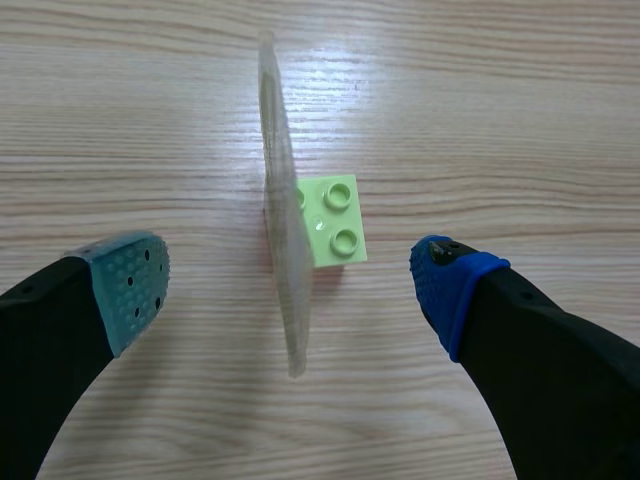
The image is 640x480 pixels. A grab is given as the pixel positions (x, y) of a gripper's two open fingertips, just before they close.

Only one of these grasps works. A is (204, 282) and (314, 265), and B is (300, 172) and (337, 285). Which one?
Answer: B

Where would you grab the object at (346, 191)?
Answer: [[267, 237], [370, 221]]

